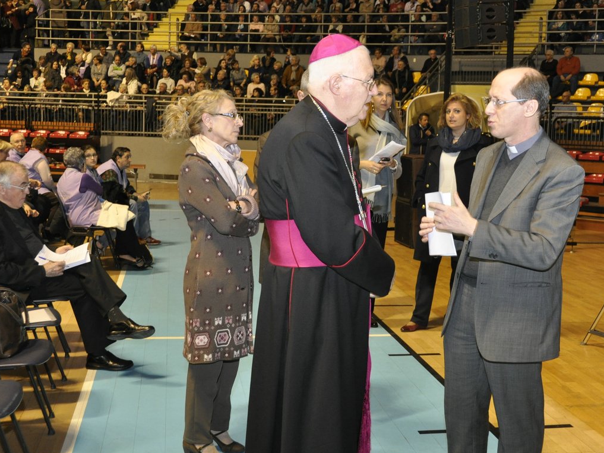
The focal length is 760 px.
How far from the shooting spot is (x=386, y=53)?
17182 mm

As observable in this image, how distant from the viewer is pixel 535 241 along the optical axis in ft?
8.45

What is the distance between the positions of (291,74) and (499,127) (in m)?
14.4

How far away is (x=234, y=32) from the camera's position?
1875 cm

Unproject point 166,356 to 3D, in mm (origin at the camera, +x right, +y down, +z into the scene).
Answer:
(-899, 868, 5158)

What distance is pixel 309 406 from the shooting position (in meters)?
2.51

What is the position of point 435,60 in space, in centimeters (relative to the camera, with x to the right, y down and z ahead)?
(269, -335, 1523)

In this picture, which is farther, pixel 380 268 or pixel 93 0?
pixel 93 0

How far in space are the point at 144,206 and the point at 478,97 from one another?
22.8 ft

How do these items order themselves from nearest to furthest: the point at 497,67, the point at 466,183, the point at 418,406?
the point at 418,406 < the point at 466,183 < the point at 497,67

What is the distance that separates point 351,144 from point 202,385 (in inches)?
48.6

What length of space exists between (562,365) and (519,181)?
8.65ft

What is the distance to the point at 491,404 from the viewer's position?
14.0 ft

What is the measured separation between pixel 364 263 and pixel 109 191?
6189mm

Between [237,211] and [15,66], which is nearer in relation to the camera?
[237,211]

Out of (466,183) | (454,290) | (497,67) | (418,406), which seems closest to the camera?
(454,290)

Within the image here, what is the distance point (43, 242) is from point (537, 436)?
3201 mm

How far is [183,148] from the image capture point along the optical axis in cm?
1599

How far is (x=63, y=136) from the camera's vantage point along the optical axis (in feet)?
50.1

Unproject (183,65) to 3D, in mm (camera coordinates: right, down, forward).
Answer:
(-2634, -3609, 17322)

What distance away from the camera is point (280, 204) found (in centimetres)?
251

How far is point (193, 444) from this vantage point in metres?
3.45
